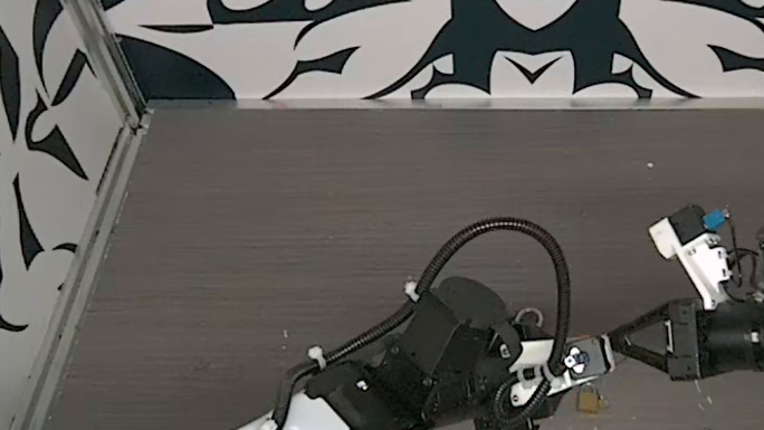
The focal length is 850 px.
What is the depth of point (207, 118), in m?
1.26
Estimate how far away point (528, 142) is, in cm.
125.2
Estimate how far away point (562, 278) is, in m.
0.64
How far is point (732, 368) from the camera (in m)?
0.71
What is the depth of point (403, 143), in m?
1.26
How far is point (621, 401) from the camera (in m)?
0.95
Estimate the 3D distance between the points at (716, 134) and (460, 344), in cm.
74.4
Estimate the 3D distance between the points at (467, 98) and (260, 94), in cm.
31.4
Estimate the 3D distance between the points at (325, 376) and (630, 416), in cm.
44.5
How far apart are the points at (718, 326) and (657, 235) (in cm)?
9.8
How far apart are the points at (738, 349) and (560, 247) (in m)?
0.19
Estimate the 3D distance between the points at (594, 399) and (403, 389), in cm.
37.1
